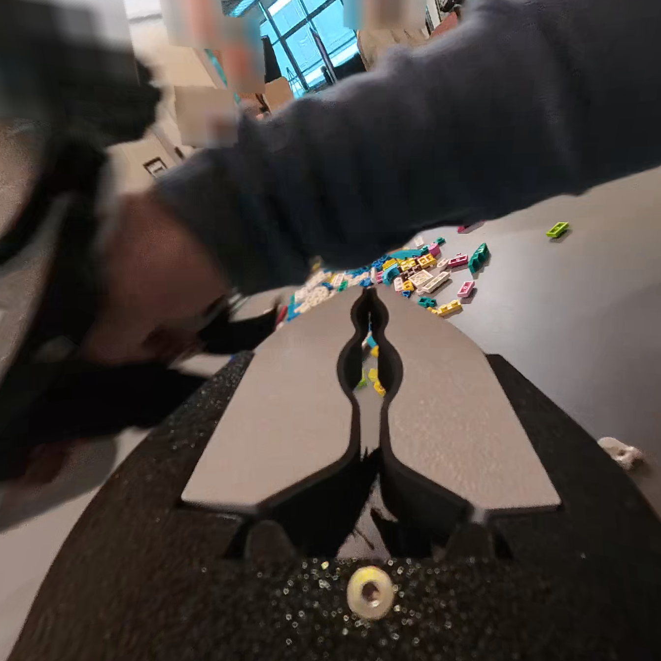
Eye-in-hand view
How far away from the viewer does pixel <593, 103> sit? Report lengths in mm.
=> Roughly 120 millimeters from the viewpoint.
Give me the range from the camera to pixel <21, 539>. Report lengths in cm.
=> Looks like 35.0 centimeters.
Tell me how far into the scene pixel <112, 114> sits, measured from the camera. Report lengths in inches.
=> I'd say 5.1 inches.
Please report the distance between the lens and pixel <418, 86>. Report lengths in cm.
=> It's 13.0 centimeters away.
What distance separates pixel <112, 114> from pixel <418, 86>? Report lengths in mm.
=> Looks like 99 millimeters.
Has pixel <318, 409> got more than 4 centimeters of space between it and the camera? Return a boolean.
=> true
